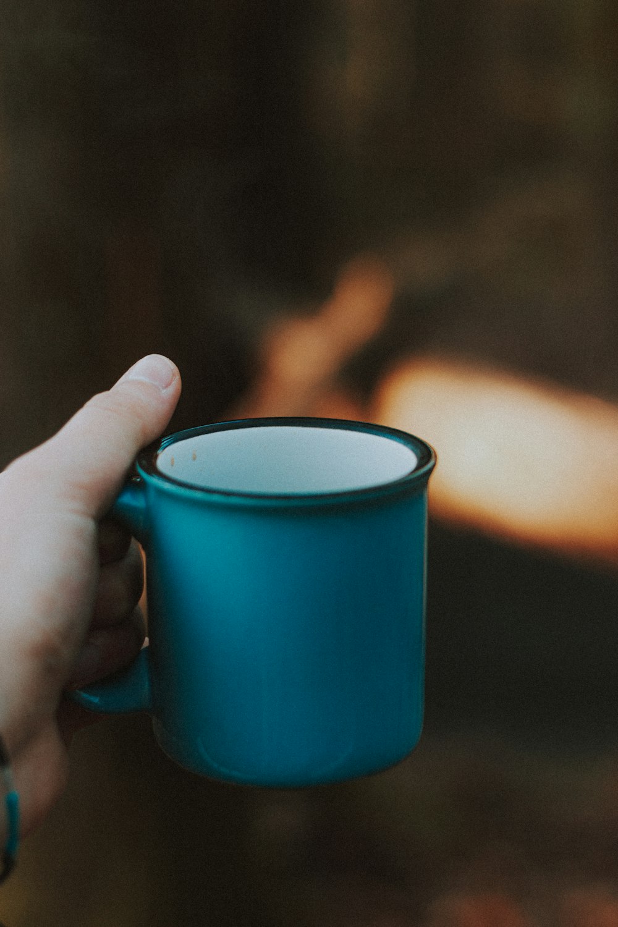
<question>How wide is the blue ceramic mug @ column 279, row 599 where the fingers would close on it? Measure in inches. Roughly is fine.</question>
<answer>roughly 3 in</answer>
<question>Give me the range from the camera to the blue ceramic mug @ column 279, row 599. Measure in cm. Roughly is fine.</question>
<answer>roughly 42 cm</answer>
